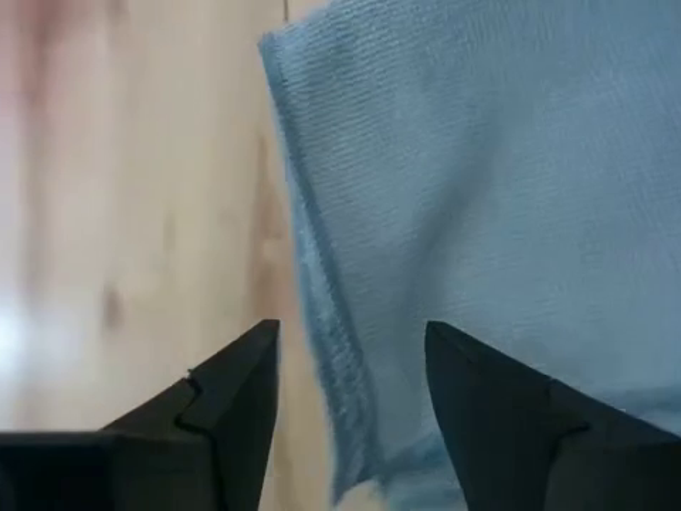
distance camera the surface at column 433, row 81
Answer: approximately 6.4 inches
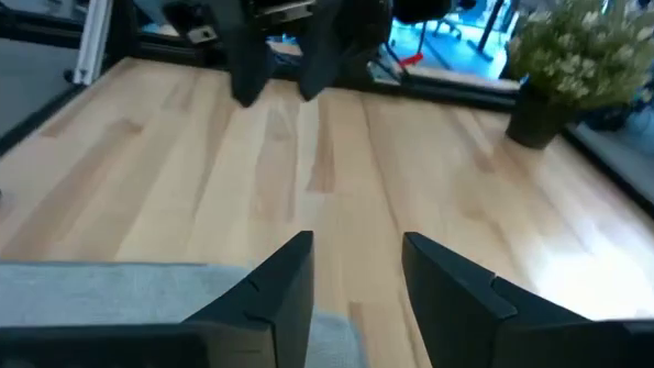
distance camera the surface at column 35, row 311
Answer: approximately 8.7 inches
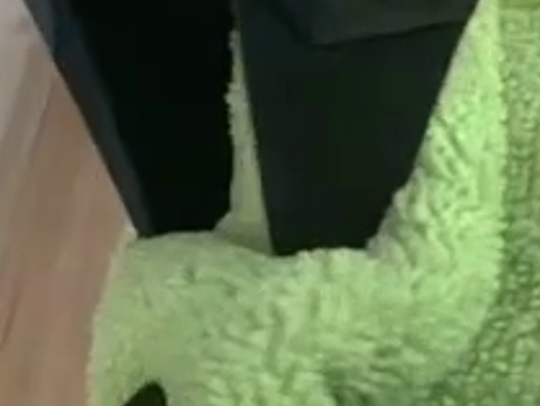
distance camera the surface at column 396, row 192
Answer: approximately 4.3 inches
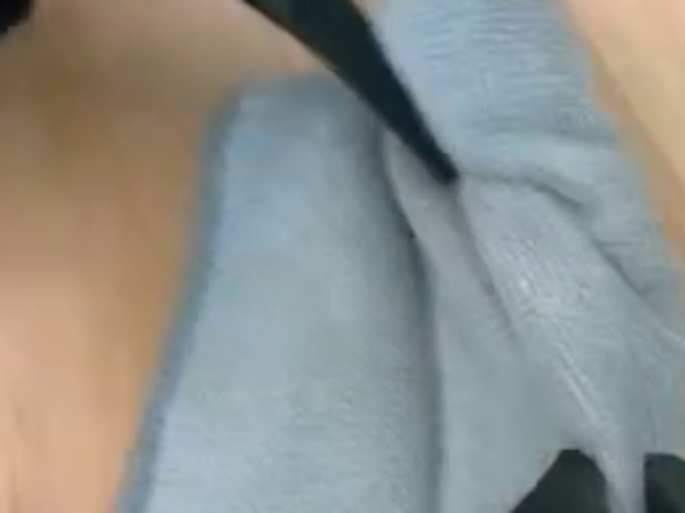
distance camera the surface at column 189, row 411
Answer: approximately 7.0 inches
